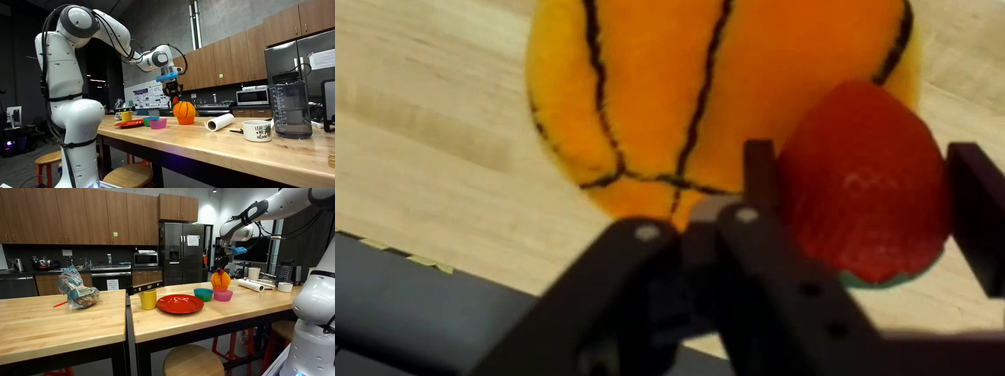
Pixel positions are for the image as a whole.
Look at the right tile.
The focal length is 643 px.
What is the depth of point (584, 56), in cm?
17.5
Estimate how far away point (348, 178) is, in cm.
38.8
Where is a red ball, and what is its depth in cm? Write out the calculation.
Position in the image: (866, 183)
Opposite edges: (796, 127), (939, 255)
Size in pixels = √((939 − 796)² + (255 − 127)²) = 192 px
Physical size ≈ 4.4 cm
Distance from the camera = focal length × physical size / size in pixels = 643 × 4.4 / 192 = 14.7 cm
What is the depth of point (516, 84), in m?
0.34
